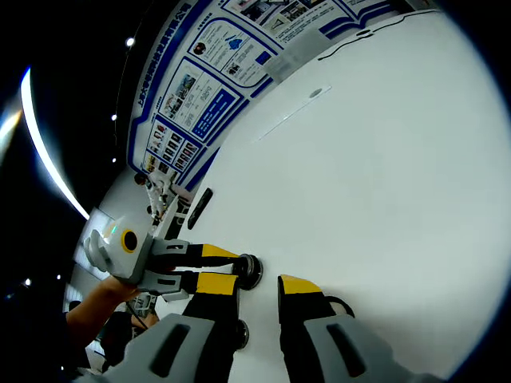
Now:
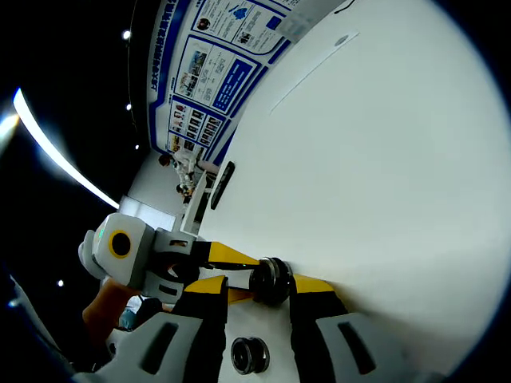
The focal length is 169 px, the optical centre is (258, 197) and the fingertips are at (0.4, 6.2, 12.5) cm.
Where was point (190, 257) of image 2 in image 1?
[185, 256]
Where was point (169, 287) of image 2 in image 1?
[167, 279]
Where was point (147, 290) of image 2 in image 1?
[145, 284]
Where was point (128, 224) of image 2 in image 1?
[136, 225]
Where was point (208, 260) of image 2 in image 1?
[201, 256]
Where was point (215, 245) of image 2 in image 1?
[206, 246]
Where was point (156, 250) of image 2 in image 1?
[154, 253]
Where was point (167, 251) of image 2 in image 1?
[164, 253]
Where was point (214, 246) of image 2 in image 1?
[205, 247]
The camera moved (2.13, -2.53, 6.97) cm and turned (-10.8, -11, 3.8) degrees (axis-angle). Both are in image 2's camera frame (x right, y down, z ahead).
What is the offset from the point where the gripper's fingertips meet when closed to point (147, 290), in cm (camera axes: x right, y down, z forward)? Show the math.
Match in image 1: (145, 284)
Lens distortion: too large to triangulate
Estimated depth ≈ 13.2 cm
Right of the camera ≈ -12.0 cm
Down from the camera ≈ 9.9 cm
Offset = (right, down, depth) − fingertips = (-12.0, 9.9, 13.2) − (0.4, 6.2, 12.5) = (-12.4, 3.7, 0.7) cm
Between the fingers? no
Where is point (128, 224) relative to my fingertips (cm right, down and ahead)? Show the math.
Match in image 1: (136, 225)
Lens distortion: too large to triangulate
Estimated depth ≈ 13.6 cm
Right of the camera ≈ -13.6 cm
Down from the camera ≈ 2.8 cm
Offset = (right, down, depth) − fingertips = (-13.6, 2.8, 13.6) − (0.4, 6.2, 12.5) = (-14.0, -3.4, 1.1) cm
Between the fingers? no
